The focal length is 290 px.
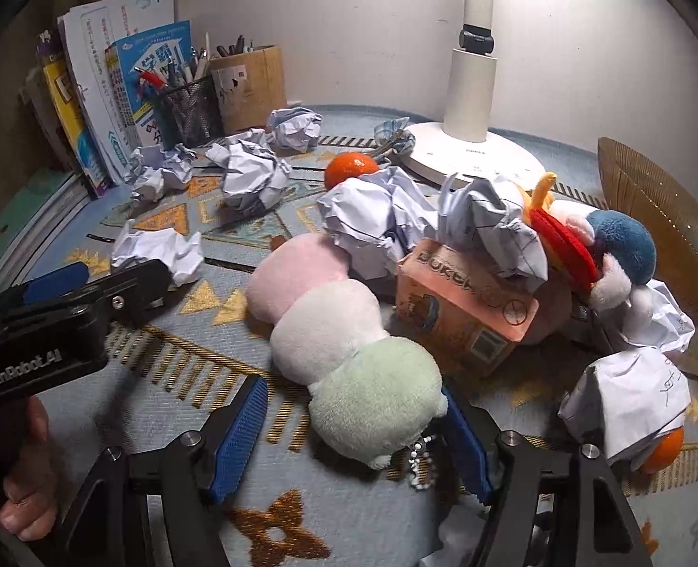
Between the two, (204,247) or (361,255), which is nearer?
(361,255)

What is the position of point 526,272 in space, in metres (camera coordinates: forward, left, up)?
(0.085, -0.059, 0.005)

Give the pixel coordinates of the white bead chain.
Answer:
(420, 461)

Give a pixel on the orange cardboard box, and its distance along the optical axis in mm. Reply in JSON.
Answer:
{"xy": [465, 319], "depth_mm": 104}

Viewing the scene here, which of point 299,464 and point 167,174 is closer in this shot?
point 299,464

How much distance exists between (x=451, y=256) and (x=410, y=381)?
5.0 centimetres

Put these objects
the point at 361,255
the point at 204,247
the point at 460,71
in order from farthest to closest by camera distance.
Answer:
the point at 460,71 → the point at 204,247 → the point at 361,255

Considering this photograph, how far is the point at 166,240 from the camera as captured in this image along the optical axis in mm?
146

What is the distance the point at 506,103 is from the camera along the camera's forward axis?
27.6cm

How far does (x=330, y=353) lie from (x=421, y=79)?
35.6cm

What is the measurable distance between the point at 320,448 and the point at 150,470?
0.227 ft

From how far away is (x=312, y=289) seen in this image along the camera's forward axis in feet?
0.414

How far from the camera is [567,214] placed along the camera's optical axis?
0.094 m

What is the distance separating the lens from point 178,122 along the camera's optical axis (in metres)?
0.325

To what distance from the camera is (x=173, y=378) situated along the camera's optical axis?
4.96 inches

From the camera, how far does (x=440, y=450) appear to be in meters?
0.102

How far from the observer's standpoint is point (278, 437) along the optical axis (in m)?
0.109

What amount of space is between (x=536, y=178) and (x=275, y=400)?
0.275m

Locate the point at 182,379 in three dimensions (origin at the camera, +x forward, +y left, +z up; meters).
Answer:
(0.126, 0.085, -0.048)
